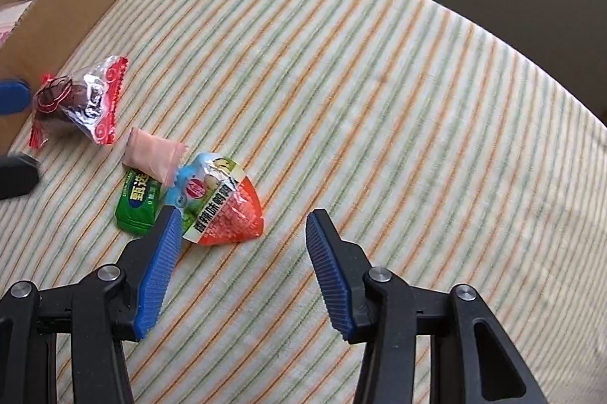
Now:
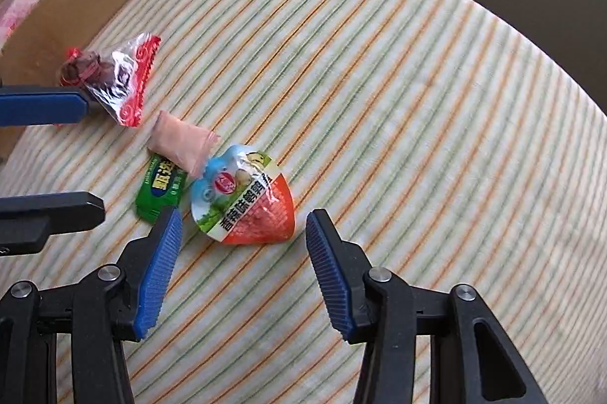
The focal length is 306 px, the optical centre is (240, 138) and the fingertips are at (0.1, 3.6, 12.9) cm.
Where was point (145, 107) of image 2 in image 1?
[118, 125]
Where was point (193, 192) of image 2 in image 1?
[167, 200]
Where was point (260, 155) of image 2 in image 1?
[226, 160]
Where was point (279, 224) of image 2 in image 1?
[248, 223]
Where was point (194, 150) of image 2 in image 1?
[165, 161]
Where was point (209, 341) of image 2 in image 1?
[196, 340]
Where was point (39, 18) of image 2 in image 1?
[13, 46]
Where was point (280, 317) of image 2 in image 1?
[260, 311]
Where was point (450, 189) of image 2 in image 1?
[410, 177]
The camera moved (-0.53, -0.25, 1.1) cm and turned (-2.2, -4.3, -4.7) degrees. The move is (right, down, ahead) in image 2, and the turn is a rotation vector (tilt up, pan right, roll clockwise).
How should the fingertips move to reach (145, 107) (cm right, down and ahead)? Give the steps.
Same point in image 1: (118, 125)
Lens distortion: small
Without the rotation = (118, 125) rotated by (2.2, 4.3, 4.7) degrees = (145, 105)
Disparity in y = 105 - 107 = -2 px, too small to triangulate
Depth ≈ 17.4 cm
Right of the camera ≈ -5.6 cm
Down from the camera ≈ -1.8 cm
From the fingertips = (right, down, depth) - fingertips = (-5.6, -1.8, 17.4) - (0.1, 3.6, 12.9) = (-5.7, -5.4, 4.5) cm
Between the fingers? no
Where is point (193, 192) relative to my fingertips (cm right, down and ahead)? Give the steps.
Same point in image 1: (167, 200)
Lens distortion: small
Without the rotation = (167, 200) rotated by (2.2, 4.3, 4.7) degrees = (187, 182)
Disparity in y = 182 - 192 = -10 px
Pixels from centre = 182 - 138 = 44 px
Depth = (focal length × move down - pixels from centre × move ahead) / disparity = (306 × (-0.25) - 44 × 1.1) / (-10) = (-76.5 - 48.4) / (-10) = -124.9 / (-10) = 12.5 cm
Right of the camera = (x - centre x) × depth / focal length = (193 - 240) × 12.5 / 306 = -1.9 cm
Down from the camera = (y - centre y) × depth / focal length = (192 - 138) × 12.5 / 306 = 2.2 cm
From the fingertips = (right, down, depth) - fingertips = (-1.9, 2.2, 12.5) - (0.1, 3.6, 12.9) = (-2.0, -1.4, -0.4) cm
Between the fingers? maybe
